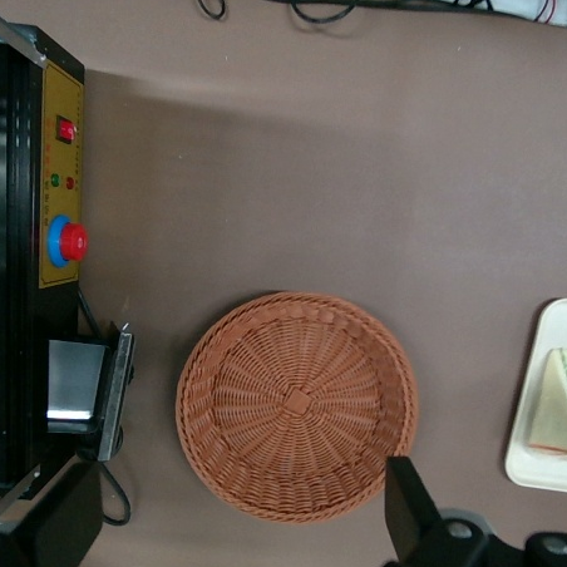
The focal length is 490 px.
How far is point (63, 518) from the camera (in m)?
0.113
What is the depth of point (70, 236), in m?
0.527
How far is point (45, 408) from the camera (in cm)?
54.4
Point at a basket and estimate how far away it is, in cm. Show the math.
Position in the image: (299, 389)
Edge pixels: (227, 501), (364, 312)
Size in pixels = sqrt((364 - 227)**2 + (501 - 312)**2) = 233 px
Real size ~ 28.9 cm
Depth = focal length * real size / size in pixels = 490 * 28.9 / 233 = 60.8 cm
